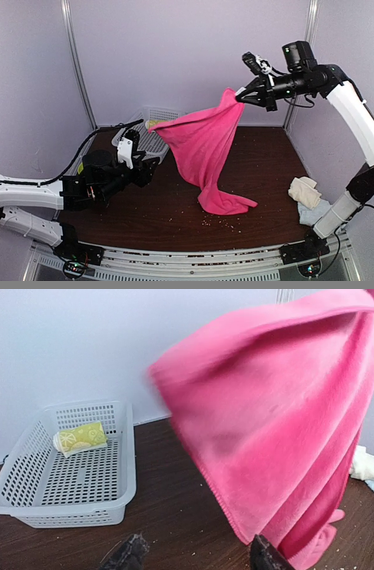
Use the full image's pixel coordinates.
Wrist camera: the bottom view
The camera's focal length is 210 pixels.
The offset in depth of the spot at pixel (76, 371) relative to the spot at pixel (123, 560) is forty-three centimetres.
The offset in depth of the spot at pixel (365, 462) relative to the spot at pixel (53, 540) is thirteen centimetres.
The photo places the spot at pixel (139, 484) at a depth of forty-three centimetres.
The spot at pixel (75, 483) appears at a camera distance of forty-one centimetres.
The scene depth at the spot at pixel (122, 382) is fifty-eight centimetres.
